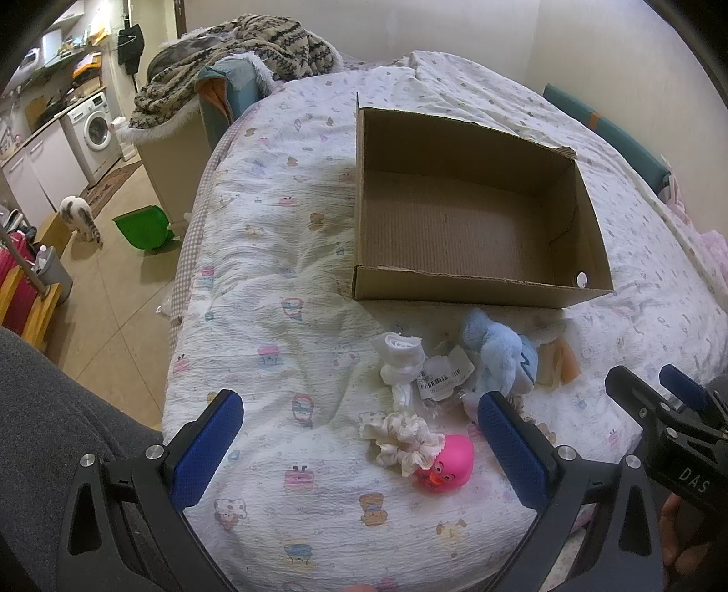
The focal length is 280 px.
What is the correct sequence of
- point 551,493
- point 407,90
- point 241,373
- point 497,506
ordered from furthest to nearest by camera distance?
1. point 407,90
2. point 241,373
3. point 497,506
4. point 551,493

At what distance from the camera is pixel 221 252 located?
298 millimetres

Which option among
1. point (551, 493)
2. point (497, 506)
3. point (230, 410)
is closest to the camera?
point (551, 493)

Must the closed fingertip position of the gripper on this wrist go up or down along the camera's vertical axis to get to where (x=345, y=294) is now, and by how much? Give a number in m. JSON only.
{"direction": "up", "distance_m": 0.050}

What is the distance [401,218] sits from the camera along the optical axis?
323 millimetres

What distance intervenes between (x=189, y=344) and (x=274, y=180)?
0.883 ft

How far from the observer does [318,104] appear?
52.3 centimetres

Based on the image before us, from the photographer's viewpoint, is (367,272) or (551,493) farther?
(367,272)

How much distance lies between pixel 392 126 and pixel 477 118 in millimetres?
675

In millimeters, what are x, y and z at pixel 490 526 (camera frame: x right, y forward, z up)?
(98, 147, -163)

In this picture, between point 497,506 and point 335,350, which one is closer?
point 497,506

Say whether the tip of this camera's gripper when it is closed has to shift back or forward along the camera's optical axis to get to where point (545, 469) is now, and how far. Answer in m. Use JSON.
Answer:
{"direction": "back", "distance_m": 0.075}

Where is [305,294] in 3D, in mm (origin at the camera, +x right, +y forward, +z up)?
(-54, 274, 15)

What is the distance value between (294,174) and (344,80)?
0.617m

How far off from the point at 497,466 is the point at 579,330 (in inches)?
8.01

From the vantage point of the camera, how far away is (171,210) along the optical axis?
2.647ft

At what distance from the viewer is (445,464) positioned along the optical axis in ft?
0.545

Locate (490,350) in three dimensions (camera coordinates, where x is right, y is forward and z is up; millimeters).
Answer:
(98, 194, -31)

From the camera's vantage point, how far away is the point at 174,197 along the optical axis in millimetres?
748

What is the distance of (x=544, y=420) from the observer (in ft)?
0.702

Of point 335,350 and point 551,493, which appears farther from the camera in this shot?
point 335,350

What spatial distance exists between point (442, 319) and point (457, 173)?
204 mm

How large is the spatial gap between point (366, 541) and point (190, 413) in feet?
0.581

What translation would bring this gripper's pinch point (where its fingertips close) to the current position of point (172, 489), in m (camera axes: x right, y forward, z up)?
(-0.051, -0.079, -0.014)

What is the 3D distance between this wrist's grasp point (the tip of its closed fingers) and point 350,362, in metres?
0.113

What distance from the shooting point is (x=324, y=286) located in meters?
0.290

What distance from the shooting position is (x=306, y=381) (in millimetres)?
237
